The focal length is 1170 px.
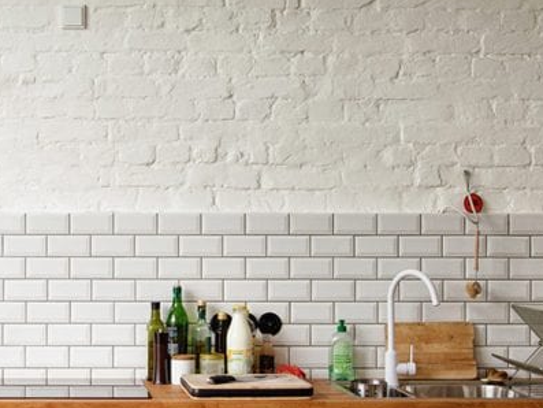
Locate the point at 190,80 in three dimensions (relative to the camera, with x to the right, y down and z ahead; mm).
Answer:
(-318, -484, 4602)

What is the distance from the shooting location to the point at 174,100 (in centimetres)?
459

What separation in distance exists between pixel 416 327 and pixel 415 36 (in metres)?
1.14

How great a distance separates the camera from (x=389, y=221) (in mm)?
4689

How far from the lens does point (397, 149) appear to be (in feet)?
15.5

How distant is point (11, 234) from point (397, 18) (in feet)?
5.69

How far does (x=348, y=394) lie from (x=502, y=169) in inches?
47.1

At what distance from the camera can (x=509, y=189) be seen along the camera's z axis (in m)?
4.80

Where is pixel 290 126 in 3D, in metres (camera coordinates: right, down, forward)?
(0.07, -0.30, 4.66)

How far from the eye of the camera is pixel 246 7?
4.65m

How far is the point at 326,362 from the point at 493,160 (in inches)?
40.6

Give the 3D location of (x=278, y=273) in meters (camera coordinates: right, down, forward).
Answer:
(0.02, 0.27, 4.61)

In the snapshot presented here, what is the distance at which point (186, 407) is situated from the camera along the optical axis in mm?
3897

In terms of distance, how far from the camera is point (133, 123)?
456cm

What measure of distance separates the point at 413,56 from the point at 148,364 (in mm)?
1597

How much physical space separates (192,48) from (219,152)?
1.38 ft

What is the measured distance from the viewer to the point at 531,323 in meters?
4.46

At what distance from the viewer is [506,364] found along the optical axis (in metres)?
4.73
